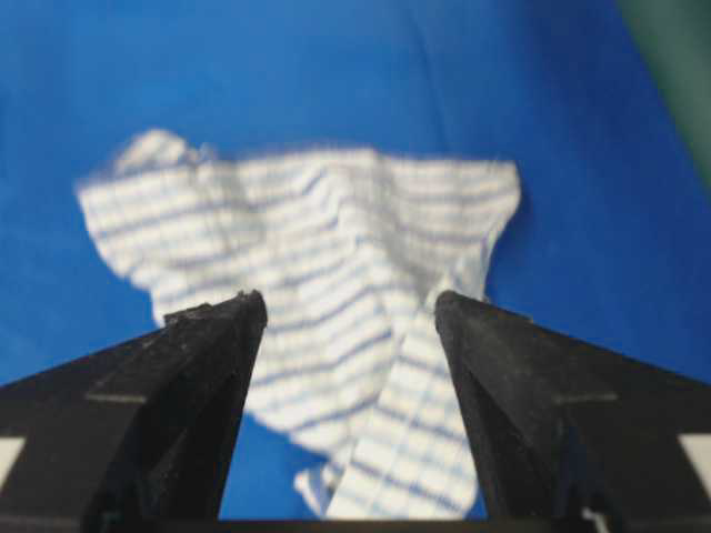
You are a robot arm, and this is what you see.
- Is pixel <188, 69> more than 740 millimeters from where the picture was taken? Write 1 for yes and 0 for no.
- 0
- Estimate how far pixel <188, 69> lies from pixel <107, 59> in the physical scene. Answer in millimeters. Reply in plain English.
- From pixel <107, 59> to pixel <188, 69> it is 51 millimeters.
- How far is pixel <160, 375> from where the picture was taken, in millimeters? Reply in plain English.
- The distance from the camera to pixel <160, 375> is 98 millimeters.
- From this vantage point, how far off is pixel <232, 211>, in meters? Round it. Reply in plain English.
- The estimated depth of pixel <232, 211> from the camera is 0.38 meters.
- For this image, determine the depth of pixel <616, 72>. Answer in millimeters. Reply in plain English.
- Relative to the camera, pixel <616, 72> sits at a depth of 487 millimeters.
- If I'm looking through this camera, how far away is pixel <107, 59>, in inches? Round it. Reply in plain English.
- The range from the camera to pixel <107, 59> is 18 inches.
